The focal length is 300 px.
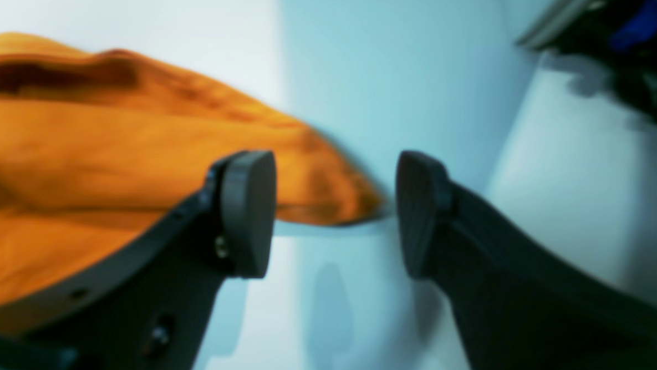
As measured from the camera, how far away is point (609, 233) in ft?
0.691

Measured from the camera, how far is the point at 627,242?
21.0 cm

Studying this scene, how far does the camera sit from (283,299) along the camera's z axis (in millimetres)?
187

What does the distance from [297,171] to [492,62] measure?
0.555 feet

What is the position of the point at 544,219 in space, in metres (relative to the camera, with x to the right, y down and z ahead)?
(0.152, 0.025, 0.210)

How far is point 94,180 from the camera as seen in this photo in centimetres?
17.6

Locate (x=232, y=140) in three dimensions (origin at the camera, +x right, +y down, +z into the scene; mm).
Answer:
(-59, -27, 189)

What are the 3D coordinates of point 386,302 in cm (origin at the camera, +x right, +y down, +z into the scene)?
(3.6, 7.4, 19.0)

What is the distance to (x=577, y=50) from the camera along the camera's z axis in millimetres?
219

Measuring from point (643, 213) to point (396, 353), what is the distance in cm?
20.7

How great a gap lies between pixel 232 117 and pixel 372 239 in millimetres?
120

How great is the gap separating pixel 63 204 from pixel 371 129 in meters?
0.195

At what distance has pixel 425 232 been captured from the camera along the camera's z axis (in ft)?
0.272

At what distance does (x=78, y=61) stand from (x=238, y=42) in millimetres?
96

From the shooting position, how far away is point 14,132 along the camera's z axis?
0.563ft

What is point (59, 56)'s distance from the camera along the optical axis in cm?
18.4

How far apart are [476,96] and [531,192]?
7.9 centimetres

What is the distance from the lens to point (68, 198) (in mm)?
177
